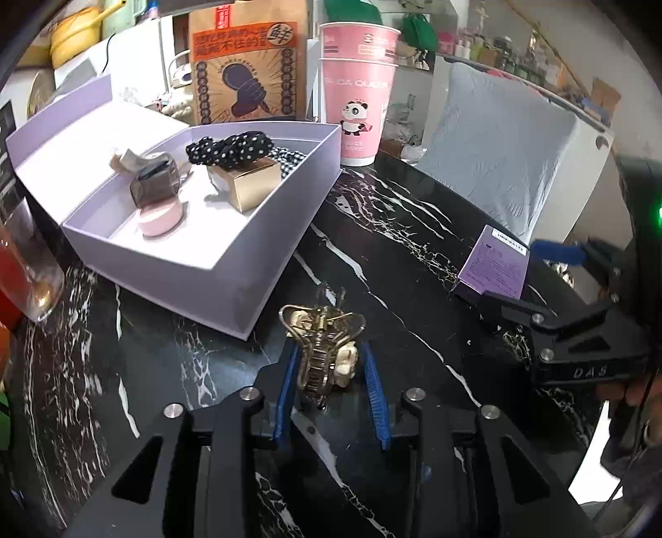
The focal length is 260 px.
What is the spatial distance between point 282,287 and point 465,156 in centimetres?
72.9

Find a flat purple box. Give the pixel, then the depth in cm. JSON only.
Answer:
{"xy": [495, 263], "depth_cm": 16.5}

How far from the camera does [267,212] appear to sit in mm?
135

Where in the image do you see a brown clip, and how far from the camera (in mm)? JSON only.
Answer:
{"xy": [318, 362], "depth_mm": 111}

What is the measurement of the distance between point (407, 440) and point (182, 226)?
237mm

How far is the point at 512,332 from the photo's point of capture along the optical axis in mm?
145

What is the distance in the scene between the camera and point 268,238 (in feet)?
0.473

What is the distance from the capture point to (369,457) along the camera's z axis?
102 mm

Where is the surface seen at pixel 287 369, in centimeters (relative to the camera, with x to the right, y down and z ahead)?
(-1.7, 3.5, 9.5)

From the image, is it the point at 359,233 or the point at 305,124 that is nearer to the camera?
the point at 359,233

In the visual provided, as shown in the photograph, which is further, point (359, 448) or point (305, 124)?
point (305, 124)

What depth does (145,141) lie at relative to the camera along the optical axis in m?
0.221

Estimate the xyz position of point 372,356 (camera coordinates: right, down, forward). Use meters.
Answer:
(0.019, 0.034, 0.108)

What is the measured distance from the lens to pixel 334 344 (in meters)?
0.115

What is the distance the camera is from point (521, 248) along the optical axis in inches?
6.99

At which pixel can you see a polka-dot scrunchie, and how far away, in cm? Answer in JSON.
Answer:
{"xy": [228, 151], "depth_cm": 18.2}

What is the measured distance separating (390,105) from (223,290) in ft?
7.234

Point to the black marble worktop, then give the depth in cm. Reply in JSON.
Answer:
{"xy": [414, 257], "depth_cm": 18.9}

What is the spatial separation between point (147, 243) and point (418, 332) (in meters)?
0.240

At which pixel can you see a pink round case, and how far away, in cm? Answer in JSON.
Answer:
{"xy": [159, 217], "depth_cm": 18.6}

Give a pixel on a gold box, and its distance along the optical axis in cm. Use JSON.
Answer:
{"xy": [248, 184], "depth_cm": 19.8}

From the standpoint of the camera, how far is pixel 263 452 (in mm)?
102

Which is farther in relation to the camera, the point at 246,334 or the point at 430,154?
the point at 430,154
